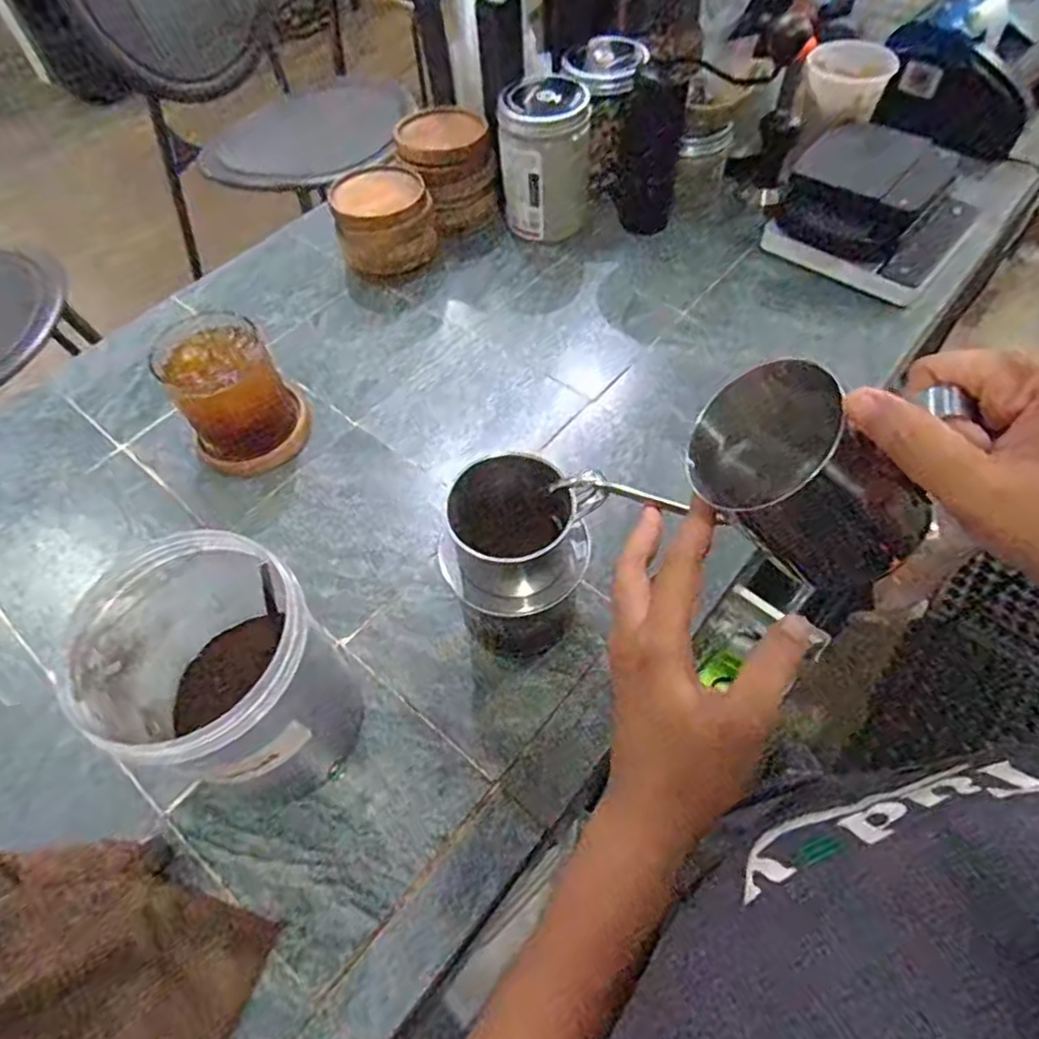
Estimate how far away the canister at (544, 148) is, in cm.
68.1
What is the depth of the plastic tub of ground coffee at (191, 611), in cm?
39.1
